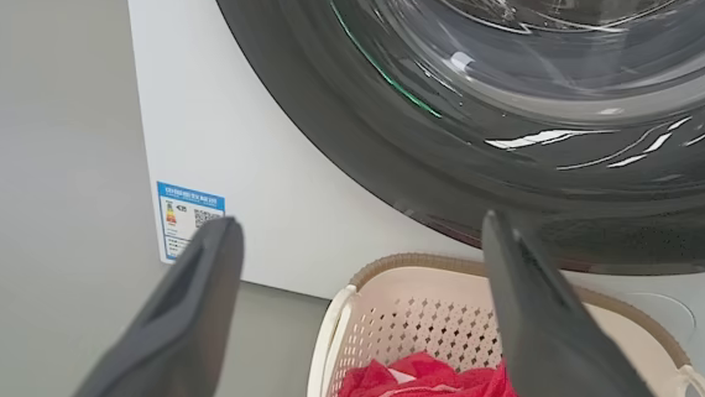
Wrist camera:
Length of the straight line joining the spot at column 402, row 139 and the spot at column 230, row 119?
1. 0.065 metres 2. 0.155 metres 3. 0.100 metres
2. 0.155 metres
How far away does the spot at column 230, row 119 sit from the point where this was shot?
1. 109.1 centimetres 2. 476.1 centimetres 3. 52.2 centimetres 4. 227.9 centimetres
3. 52.2 centimetres
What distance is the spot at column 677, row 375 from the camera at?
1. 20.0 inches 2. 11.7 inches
1. 20.0 inches
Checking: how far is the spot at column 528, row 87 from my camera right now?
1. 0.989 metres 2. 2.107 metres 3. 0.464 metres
3. 0.464 metres
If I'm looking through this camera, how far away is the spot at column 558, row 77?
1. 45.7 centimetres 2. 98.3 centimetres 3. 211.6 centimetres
1. 45.7 centimetres
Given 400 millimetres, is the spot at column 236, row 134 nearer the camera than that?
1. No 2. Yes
1. No
